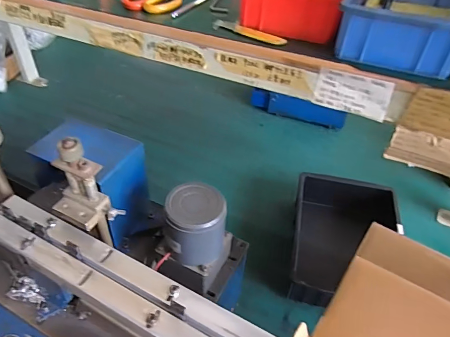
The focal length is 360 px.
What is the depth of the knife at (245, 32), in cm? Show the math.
Edge pixels: (214, 22), (286, 44)
Real span parallel to the image plane ≈ 9.8 cm
Span in the image = √((286 - 214)² + (44 - 22)²) = 75 px
Depth = focal length · real span / span in the image = 360 · 9.8 / 75 = 47.0 cm
